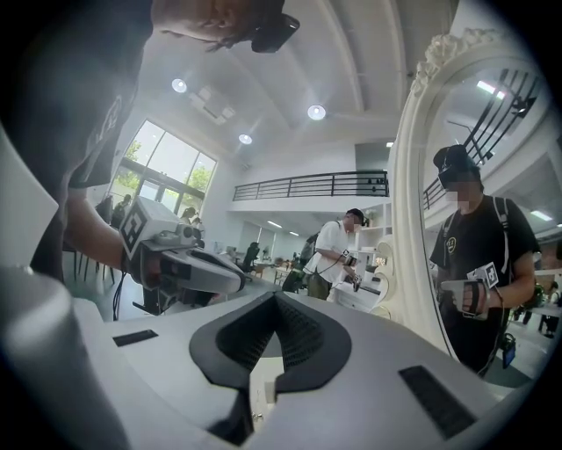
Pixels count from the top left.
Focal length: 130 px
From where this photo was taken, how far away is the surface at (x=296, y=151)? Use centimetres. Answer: I'd say 454.5 centimetres.
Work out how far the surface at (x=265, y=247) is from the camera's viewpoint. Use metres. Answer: The depth is 5.753 metres.
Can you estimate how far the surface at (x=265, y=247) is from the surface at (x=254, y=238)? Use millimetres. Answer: approx 650 millimetres
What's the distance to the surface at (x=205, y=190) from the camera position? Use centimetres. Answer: The depth is 477.8 centimetres.
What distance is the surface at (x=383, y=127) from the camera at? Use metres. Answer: Approximately 2.873 metres.
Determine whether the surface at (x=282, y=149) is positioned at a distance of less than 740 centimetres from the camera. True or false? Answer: true
